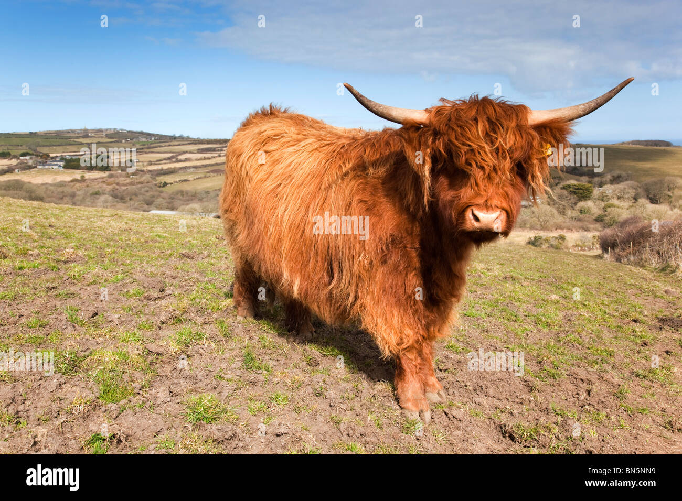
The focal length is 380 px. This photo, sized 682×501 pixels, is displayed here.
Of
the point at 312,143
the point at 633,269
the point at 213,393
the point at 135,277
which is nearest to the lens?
the point at 213,393

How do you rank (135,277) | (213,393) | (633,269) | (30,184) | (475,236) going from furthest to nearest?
(30,184), (633,269), (135,277), (213,393), (475,236)

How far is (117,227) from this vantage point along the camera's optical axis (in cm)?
988

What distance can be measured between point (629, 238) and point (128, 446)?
57.6ft

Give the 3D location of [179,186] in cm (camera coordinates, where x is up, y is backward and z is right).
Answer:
(583, -3509, -1480)

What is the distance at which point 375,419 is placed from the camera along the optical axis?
3.19 meters

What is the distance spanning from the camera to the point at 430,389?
359 cm

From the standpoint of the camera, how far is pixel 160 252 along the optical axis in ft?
25.6

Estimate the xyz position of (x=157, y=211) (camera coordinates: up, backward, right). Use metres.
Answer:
(1.89, -18.78, -9.00)

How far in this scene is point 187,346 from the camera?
400 centimetres

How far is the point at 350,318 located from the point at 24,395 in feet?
8.68

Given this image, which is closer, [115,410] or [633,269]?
[115,410]

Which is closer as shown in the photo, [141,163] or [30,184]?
[30,184]

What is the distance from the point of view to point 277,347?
4.28 metres

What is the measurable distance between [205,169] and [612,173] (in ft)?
146

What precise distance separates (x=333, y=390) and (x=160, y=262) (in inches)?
194

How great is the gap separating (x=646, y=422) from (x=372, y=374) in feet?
8.11

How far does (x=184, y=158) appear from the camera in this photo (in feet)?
151

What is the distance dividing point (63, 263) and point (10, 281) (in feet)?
3.78

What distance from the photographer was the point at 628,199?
32.2 meters

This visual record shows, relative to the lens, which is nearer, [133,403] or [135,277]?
[133,403]

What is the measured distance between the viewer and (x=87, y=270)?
5.95m

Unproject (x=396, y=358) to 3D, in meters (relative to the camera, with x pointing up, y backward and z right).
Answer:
(-0.99, -3.50, 0.51)
